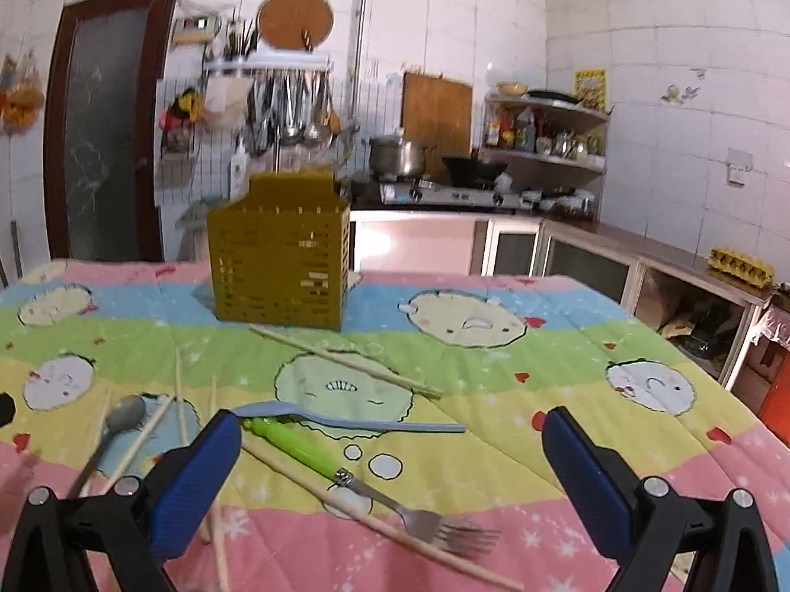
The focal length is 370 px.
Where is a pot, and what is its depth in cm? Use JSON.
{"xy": [396, 158], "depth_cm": 139.5}
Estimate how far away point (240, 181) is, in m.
1.463
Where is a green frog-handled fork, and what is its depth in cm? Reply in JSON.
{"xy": [462, 537], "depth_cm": 16.5}
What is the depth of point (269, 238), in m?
0.360
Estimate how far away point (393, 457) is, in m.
0.224
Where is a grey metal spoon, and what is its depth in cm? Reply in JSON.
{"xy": [126, 415], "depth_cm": 21.5}
